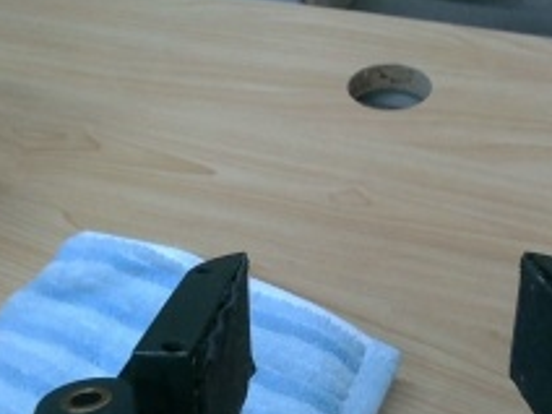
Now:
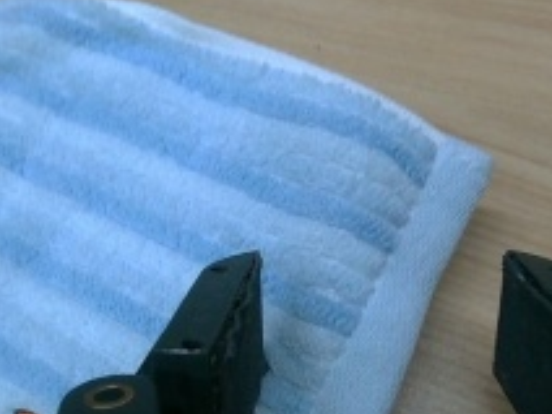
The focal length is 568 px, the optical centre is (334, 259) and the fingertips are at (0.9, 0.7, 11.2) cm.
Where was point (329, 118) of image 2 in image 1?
[299, 330]
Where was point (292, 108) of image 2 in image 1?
[276, 322]
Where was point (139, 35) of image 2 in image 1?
[176, 270]
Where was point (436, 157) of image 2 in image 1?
[365, 354]
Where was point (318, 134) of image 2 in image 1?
[292, 340]
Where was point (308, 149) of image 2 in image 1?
[285, 350]
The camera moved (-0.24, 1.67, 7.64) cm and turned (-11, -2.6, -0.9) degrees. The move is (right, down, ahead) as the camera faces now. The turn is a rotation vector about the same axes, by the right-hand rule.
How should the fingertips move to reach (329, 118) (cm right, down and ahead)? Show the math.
Match in image 1: (299, 330)
Lens distortion: small
Without the rotation = (299, 330) rotated by (11, 2.6, 0.9) degrees = (325, 220)
Disparity in y = 220 - 118 = 102 px
Pixels from centre = 220 - 259 = -39 px
Depth = (focal length · move down - pixels from centre · move ahead) / disparity = (568 · 1.67 - (-39) · 7.64) / 102 = (948.56 - (-297.96)) / 102 = 1246.52 / 102 = 12.2 cm
Right of the camera = (x - centre x) · depth / focal length = (329 - 334) · 12.2 / 568 = -0.1 cm
Down from the camera = (y - centre y) · depth / focal length = (118 - 259) · 12.2 / 568 = -3.0 cm
Offset = (right, down, depth) - fingertips = (-0.1, -3.0, 12.2) - (0.9, 0.7, 11.2) = (-1.0, -3.7, 1.0) cm
Between the fingers? no
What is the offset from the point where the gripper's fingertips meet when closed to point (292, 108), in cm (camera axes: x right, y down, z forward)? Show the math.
Match in image 1: (276, 322)
Lens distortion: small
Without the rotation = (276, 322) rotated by (11, 2.6, 0.9) degrees = (302, 212)
Disparity in y = 212 - 108 = 104 px
Pixels from centre = 212 - 259 = -47 px
Depth = (focal length · move down - pixels from centre · move ahead) / disparity = (568 · 1.67 - (-47) · 7.64) / 104 = (948.56 - (-359.08)) / 104 = 1307.64 / 104 = 12.6 cm
Right of the camera = (x - centre x) · depth / focal length = (292 - 334) · 12.6 / 568 = -0.9 cm
Down from the camera = (y - centre y) · depth / focal length = (108 - 259) · 12.6 / 568 = -3.3 cm
Offset = (right, down, depth) - fingertips = (-0.9, -3.3, 12.6) - (0.9, 0.7, 11.2) = (-1.8, -4.0, 1.4) cm
Between the fingers? no
